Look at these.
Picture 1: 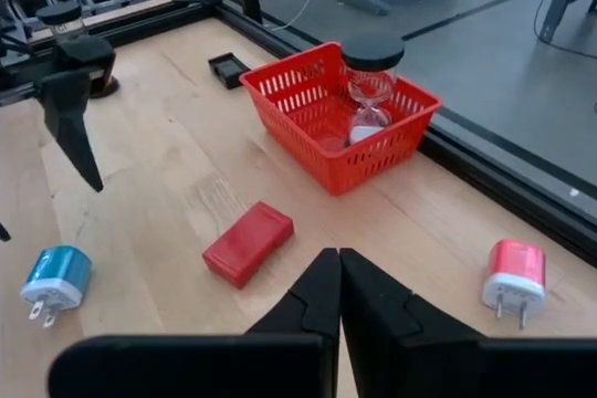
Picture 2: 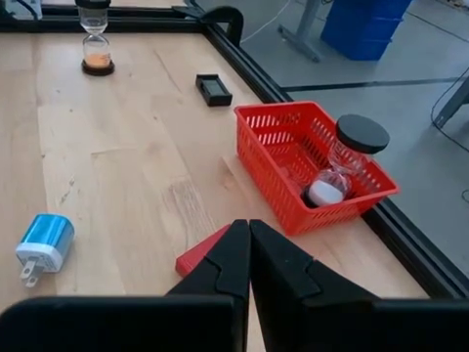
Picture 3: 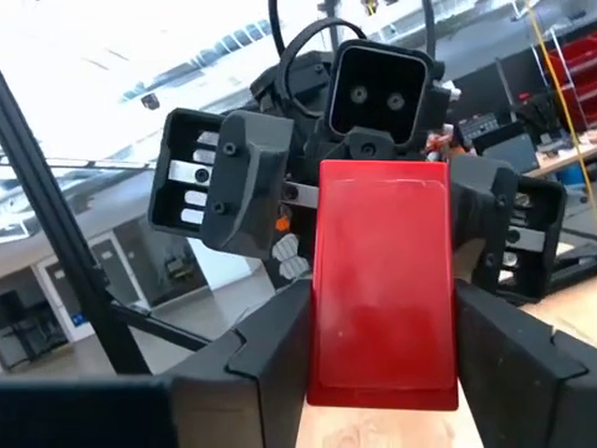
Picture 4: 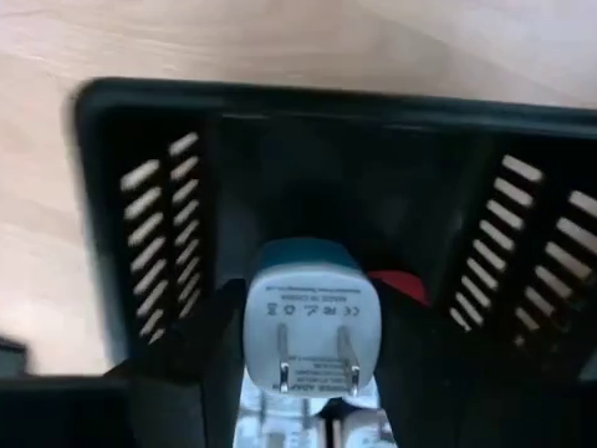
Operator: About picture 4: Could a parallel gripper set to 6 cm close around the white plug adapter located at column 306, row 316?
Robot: Yep.
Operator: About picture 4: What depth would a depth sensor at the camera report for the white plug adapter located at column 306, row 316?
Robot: 8.9 cm.
